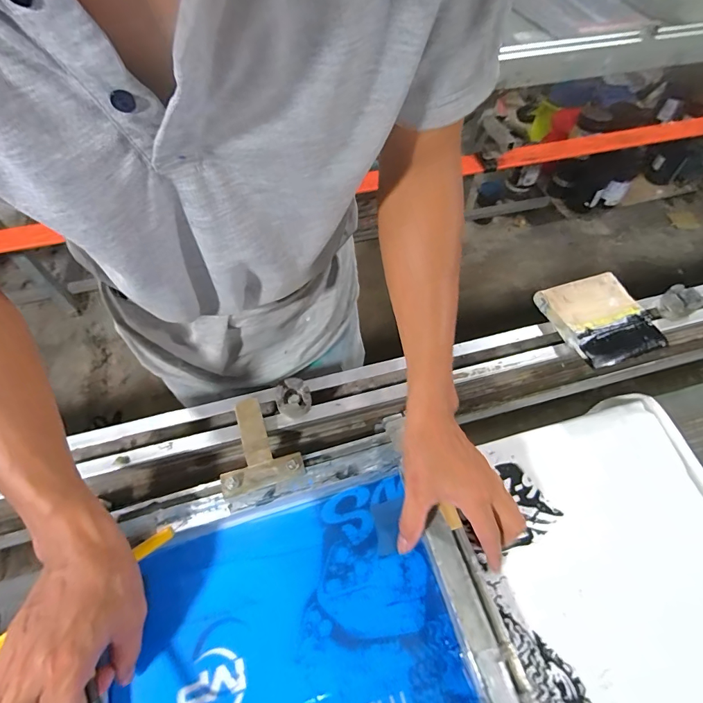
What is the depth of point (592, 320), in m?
0.485
